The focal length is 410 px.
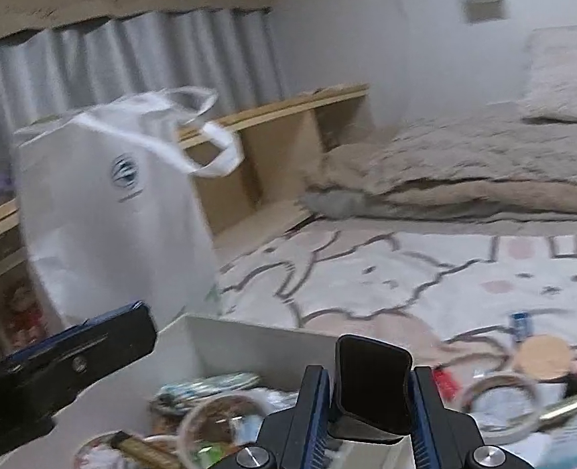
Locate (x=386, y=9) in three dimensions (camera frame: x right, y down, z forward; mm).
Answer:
(279, -737, 1170)

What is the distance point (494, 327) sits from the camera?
46.6cm

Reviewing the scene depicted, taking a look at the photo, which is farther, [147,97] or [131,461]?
[147,97]

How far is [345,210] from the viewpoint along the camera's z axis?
97.4cm

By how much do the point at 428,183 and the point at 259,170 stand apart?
1.905 feet

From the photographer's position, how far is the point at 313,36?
1.365 m

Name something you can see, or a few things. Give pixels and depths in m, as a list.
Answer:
- small black case [370,390]: 0.107 m
- bed cover [567,283]: 0.483 m
- box [259,343]: 0.410 m

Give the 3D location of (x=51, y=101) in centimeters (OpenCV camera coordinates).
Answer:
(-57.3, -31.9, 82.8)

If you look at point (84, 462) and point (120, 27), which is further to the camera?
point (120, 27)

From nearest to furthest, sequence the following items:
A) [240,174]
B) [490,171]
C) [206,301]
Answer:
[206,301]
[490,171]
[240,174]

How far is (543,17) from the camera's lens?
2.926 feet

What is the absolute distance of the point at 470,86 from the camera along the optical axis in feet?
3.661

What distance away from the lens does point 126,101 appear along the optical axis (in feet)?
1.467

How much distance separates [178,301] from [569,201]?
718 mm

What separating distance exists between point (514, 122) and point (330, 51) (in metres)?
0.743

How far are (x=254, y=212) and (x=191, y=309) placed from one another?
664mm

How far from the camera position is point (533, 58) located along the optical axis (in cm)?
84.7

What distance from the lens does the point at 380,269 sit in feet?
2.277
